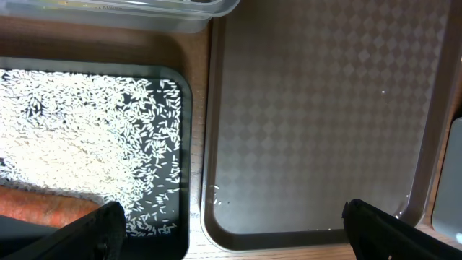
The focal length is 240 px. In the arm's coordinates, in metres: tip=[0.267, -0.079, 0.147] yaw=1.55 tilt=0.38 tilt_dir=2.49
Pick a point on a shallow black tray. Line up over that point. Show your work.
Shallow black tray: at (183, 144)
Spot straight below the gripper: (197, 140)
Error right in the picture ≈ -0.015 m
Error up in the picture ≈ -0.004 m
Picture right, in the arm's axes = (cos(yaw), sin(yaw)) = (cos(1.55), sin(1.55)) = (0.021, 1.000)
Picture up, in the arm's axes = (-sin(yaw), cos(yaw)) = (-1.000, 0.021)
Move = error right · picture right + error up · picture up = -0.015 · (0.021, 1.000) + (-0.004) · (-1.000, 0.021) = (0.004, -0.015) m
Goal = tip + move = (0.267, -0.079) + (0.004, -0.015) = (0.271, -0.094) m
Length of the move = √(0.004² + (-0.015)²) = 0.016 m
Lined up already (within 0.02 m)? 0.016 < 0.02, so yes
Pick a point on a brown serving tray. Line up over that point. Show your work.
Brown serving tray: at (317, 108)
Spot straight below the gripper: (197, 140)
Error right in the picture ≈ 0.135 m
Error up in the picture ≈ 0.033 m
Picture right, in the arm's axes = (cos(yaw), sin(yaw)) = (cos(1.55), sin(1.55)) = (0.021, 1.000)
Picture up, in the arm's axes = (-sin(yaw), cos(yaw)) = (-1.000, 0.021)
Move = error right · picture right + error up · picture up = 0.135 · (0.021, 1.000) + 0.033 · (-1.000, 0.021) = (-0.030, 0.136) m
Goal = tip + move = (0.267, -0.079) + (-0.030, 0.136) = (0.237, 0.057) m
Length of the move = √((-0.030)² + 0.136²) = 0.139 m
Lined up already (within 0.02 m)? 0.139 ≥ 0.02, so no
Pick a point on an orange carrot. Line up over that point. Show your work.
Orange carrot: at (43, 206)
Spot straight below the gripper: (197, 140)
Error right in the picture ≈ -0.139 m
Error up in the picture ≈ -0.052 m
Picture right, in the arm's axes = (cos(yaw), sin(yaw)) = (cos(1.55), sin(1.55)) = (0.021, 1.000)
Picture up, in the arm's axes = (-sin(yaw), cos(yaw)) = (-1.000, 0.021)
Move = error right · picture right + error up · picture up = -0.139 · (0.021, 1.000) + (-0.052) · (-1.000, 0.021) = (0.049, -0.140) m
Goal = tip + move = (0.267, -0.079) + (0.049, -0.140) = (0.316, -0.219) m
Length of the move = √(0.049² + (-0.140)²) = 0.148 m
Lined up already (within 0.02 m)? 0.148 ≥ 0.02, so no
